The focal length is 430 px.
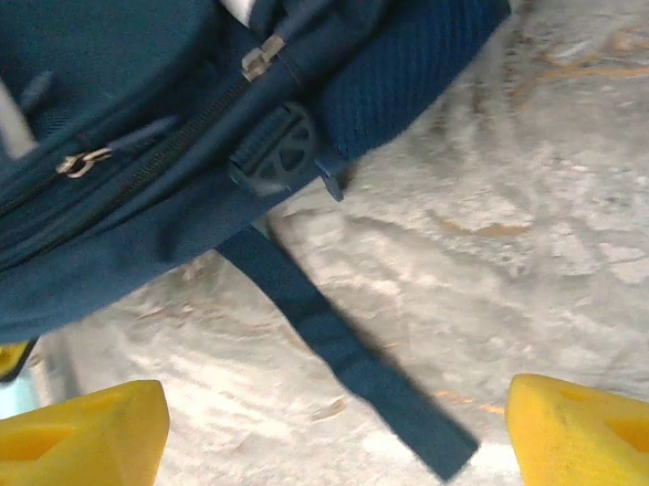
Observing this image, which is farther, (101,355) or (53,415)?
(101,355)

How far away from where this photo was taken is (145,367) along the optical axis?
1.020 ft

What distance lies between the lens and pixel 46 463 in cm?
6.2

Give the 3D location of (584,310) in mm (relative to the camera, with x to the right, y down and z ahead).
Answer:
(93, 24, 152)

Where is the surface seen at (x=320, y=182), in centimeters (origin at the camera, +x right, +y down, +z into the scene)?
(-0.2, -2.9, 21.1)

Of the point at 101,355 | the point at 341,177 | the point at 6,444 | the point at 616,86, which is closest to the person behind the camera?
the point at 6,444

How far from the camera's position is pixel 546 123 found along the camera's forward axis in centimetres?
15.3

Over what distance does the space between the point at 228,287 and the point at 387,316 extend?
4.04 inches

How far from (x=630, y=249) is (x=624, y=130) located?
0.130 feet

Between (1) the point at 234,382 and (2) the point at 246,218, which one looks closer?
(2) the point at 246,218

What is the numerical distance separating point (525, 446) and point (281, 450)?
7.25 inches

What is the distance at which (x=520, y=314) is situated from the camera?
0.540 feet

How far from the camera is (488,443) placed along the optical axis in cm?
17.7

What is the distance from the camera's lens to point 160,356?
0.30 meters

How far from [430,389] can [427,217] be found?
75 millimetres

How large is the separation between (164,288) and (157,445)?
0.21 metres

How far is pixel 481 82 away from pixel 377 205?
66mm

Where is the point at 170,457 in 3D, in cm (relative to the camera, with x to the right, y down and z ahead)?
(-10.7, 15.0, 30.3)

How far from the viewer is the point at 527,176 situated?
0.16 metres

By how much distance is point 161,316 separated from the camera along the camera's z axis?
0.29 metres

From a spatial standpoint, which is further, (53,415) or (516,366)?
(516,366)

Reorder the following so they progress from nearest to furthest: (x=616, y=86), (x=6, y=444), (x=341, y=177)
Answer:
1. (x=6, y=444)
2. (x=616, y=86)
3. (x=341, y=177)

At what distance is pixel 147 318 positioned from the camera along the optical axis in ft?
1.00
